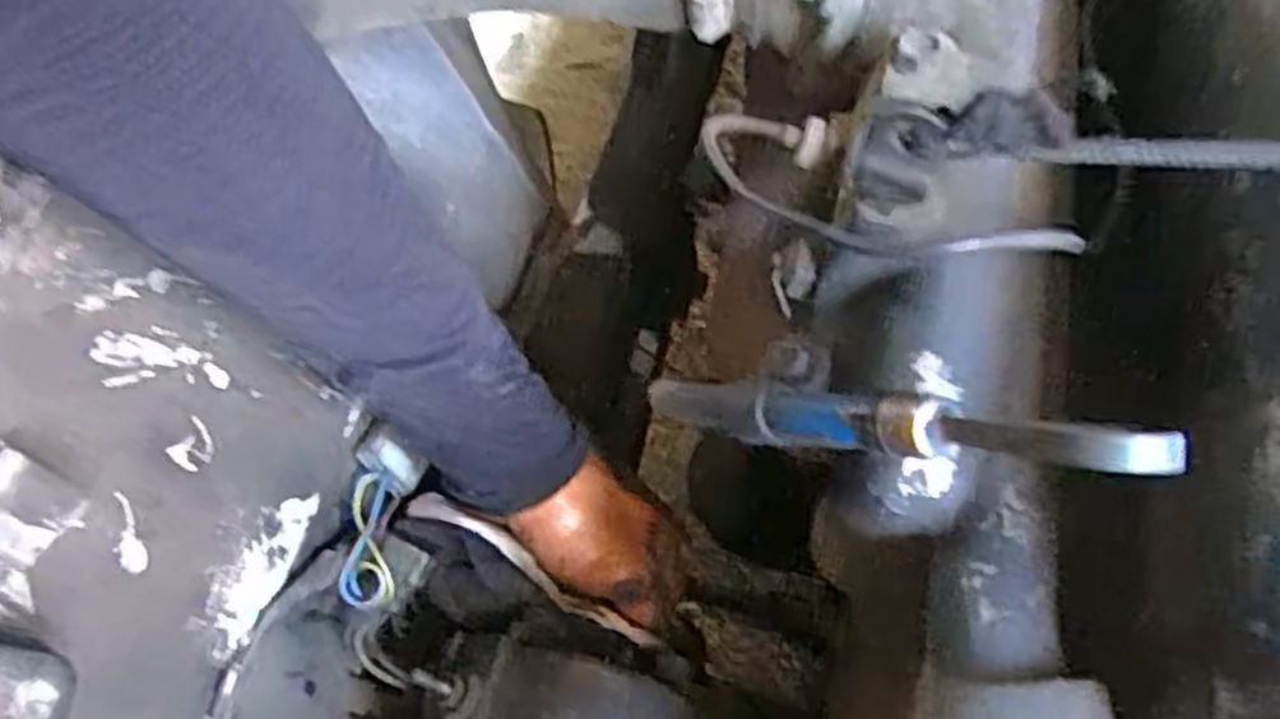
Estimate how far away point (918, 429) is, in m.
0.219
